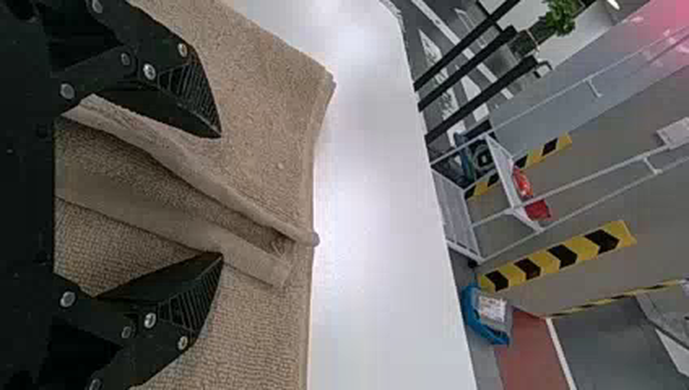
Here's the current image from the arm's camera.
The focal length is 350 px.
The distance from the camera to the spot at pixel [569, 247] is 177.9 centimetres.
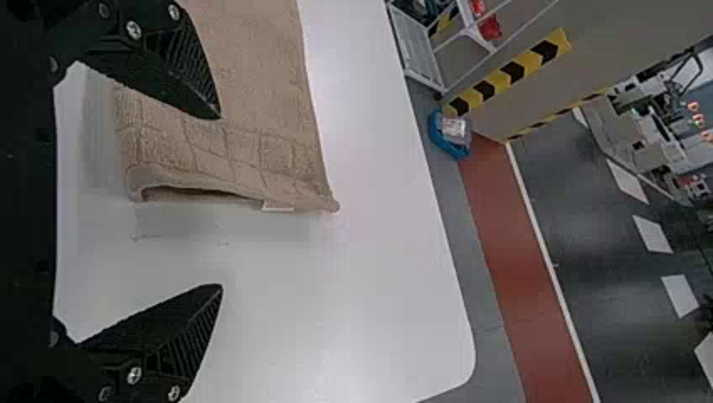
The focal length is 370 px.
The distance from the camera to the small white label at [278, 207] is 29.4 centimetres.
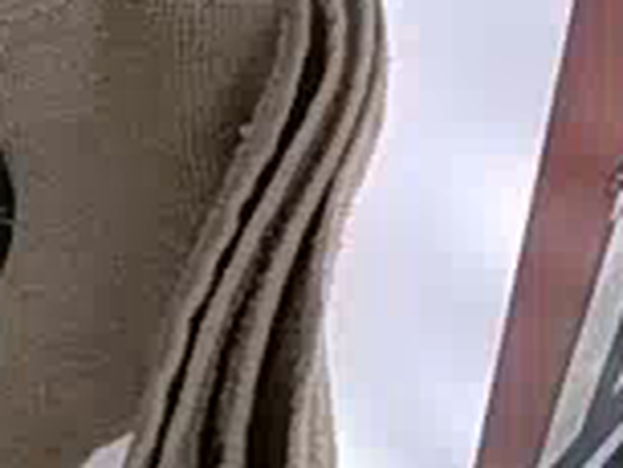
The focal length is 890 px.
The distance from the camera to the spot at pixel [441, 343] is 51.6 centimetres.
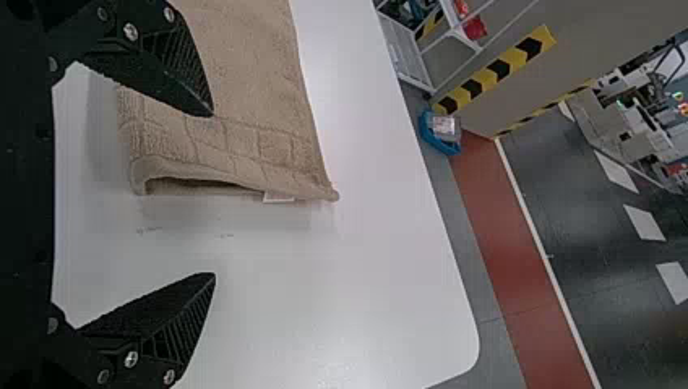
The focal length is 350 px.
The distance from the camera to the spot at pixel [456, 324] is 36.9 centimetres.
